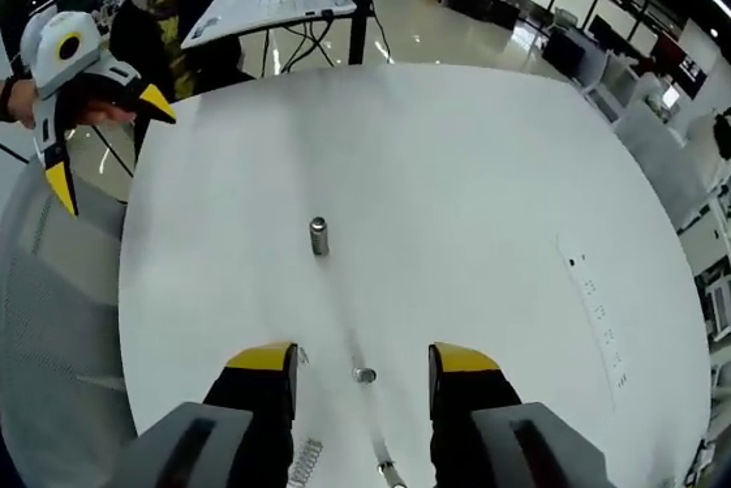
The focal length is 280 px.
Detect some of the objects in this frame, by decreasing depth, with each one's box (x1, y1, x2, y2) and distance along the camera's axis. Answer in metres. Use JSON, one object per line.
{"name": "small metal cylinder", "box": [309, 217, 330, 256], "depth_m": 0.235}
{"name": "small metal cylinder", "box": [353, 368, 377, 384], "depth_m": 0.177}

